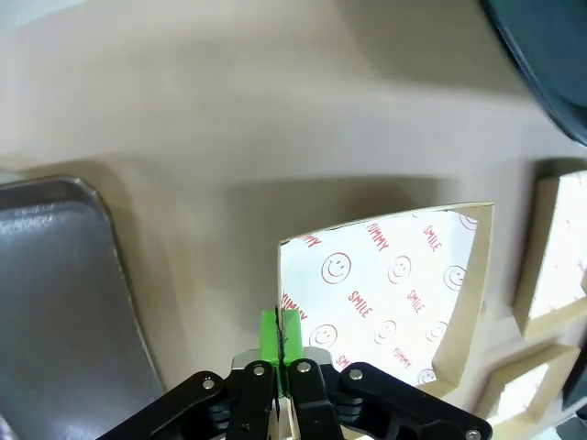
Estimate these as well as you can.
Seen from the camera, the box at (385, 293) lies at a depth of 18cm.
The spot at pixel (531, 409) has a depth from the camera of 32cm.
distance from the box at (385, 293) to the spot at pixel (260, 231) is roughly 8cm
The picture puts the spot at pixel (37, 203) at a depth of 17cm.
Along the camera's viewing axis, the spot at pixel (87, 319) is 20cm out.
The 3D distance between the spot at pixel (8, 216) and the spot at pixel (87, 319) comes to 9cm.
